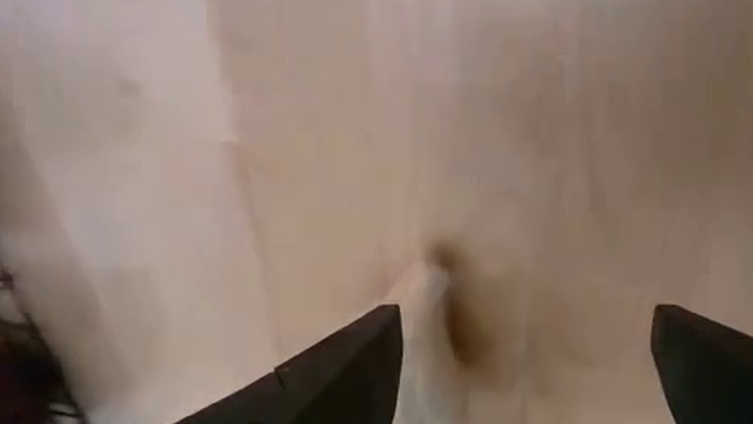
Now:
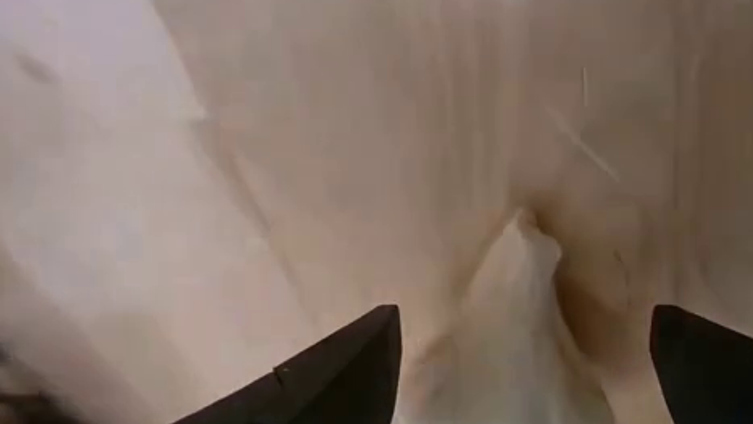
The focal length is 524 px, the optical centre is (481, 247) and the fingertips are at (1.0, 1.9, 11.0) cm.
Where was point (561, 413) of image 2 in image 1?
[435, 406]
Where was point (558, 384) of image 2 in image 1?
[438, 383]
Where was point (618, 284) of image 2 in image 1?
[492, 315]
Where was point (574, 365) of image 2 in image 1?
[452, 370]
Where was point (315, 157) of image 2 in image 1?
[301, 182]
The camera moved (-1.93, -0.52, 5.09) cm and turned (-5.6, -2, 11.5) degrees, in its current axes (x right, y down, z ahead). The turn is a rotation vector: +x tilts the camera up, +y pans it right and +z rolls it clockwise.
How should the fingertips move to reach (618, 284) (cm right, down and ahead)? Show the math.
Same point in image 1: (492, 315)
Lens distortion: small
With the camera's turn undone = (492, 315) rotated by (5.6, 2, -11.5) degrees = (518, 258)
Disparity in x = 518 - 618 = -100 px
Pixels from centre = 518 - 481 = 37 px
Depth = (focal length · move right - pixels from centre · move ahead) / disparity = (524 · (-1.93) - 37 · 5.09) / (-100) = (-1011.32 - 188.33) / (-100) = -1199.65 / (-100) = 12.0 cm
Right of the camera = (x - centre x) · depth / focal length = (618 - 481) · 12.0 / 524 = 3.1 cm
Down from the camera = (y - centre y) · depth / focal length = (284 - 247) · 12.0 / 524 = 0.8 cm
Offset = (right, down, depth) - fingertips = (3.1, 0.8, 12.0) - (1.0, 1.9, 11.0) = (2.1, -1.1, 1.0) cm
Would the fingertips close on that exact spot? maybe
